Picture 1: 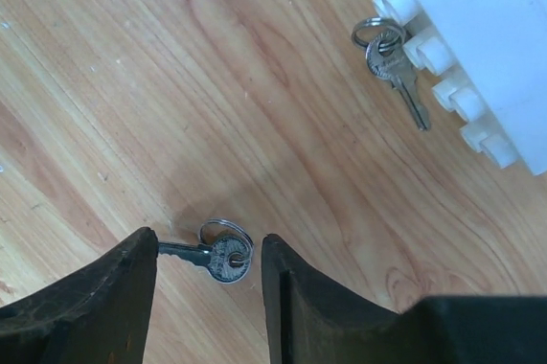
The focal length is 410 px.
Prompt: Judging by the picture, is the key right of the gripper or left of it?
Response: right

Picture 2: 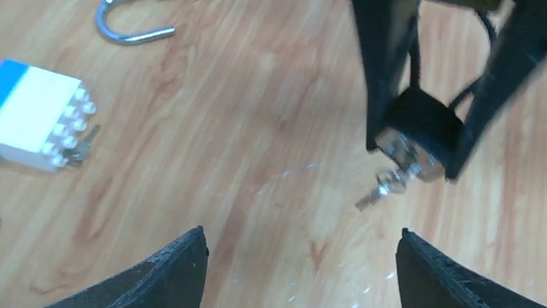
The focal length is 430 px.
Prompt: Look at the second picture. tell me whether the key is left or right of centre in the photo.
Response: left

